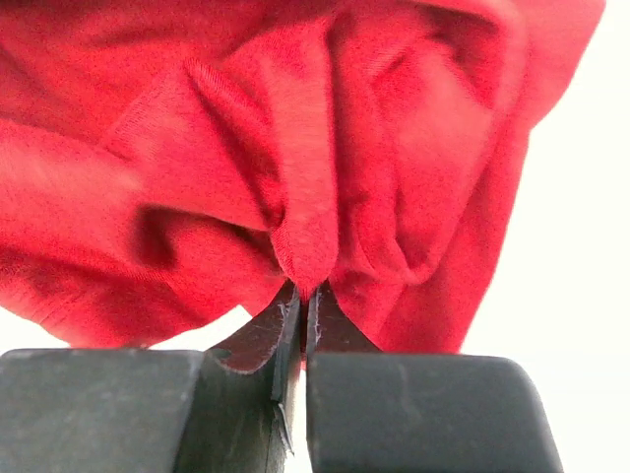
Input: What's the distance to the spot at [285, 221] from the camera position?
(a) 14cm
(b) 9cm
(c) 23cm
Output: (a)
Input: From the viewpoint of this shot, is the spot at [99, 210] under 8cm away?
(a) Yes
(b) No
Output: (b)
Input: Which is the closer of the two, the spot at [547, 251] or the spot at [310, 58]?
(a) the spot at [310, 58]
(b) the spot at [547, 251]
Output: (a)
